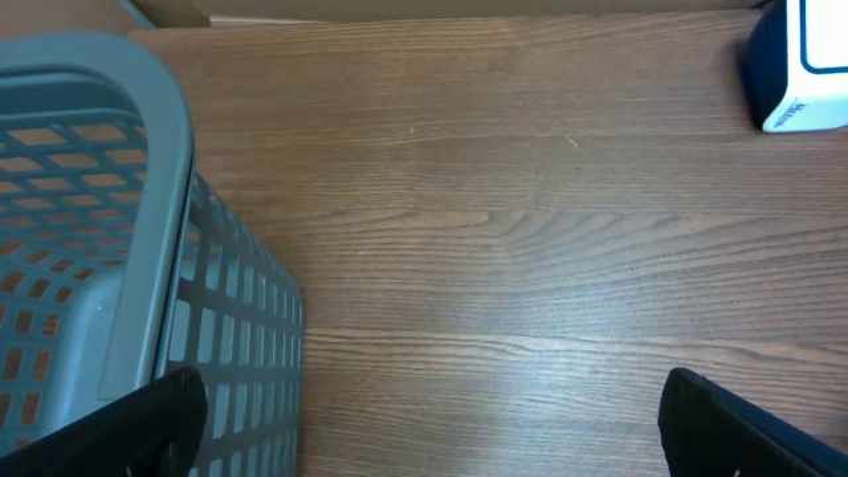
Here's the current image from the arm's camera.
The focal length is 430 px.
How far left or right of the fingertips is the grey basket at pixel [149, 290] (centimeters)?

left by 9.6

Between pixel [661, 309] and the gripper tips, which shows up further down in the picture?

the gripper tips

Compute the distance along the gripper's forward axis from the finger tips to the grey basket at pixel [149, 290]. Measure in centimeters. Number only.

5.5

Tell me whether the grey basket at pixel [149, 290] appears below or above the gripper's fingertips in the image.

above

